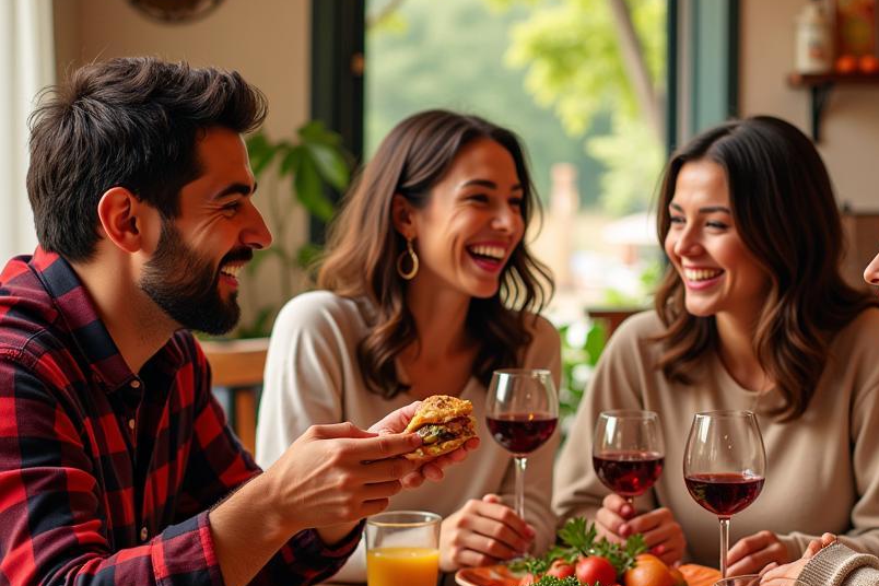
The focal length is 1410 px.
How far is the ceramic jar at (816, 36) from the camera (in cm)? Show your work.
Endpoints: (814, 0), (813, 75)
Real size ≈ 26.4 cm
Size in pixels = √((814 − 813)² + (75 − 0)²) = 75 px
Depth = focal length × real size / size in pixels = 1410 × 26.4 / 75 = 496.3 cm
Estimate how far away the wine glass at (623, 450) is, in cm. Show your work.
Endpoints: (631, 410), (631, 503)
Real size ≈ 13.2 cm
Size in pixels = 503 − 410 = 93 px
Depth = focal length × real size / size in pixels = 1410 × 13.2 / 93 = 200.1 cm
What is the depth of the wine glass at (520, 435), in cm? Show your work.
Endpoints: (521, 369), (521, 518)
Real size ≈ 22.3 cm
Size in pixels = 518 − 369 = 149 px
Depth = focal length × real size / size in pixels = 1410 × 22.3 / 149 = 211.0 cm
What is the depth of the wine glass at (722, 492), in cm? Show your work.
Endpoints: (723, 410), (723, 578)
Real size ≈ 21.6 cm
Size in pixels = 578 − 410 = 168 px
Depth = focal length × real size / size in pixels = 1410 × 21.6 / 168 = 181.3 cm
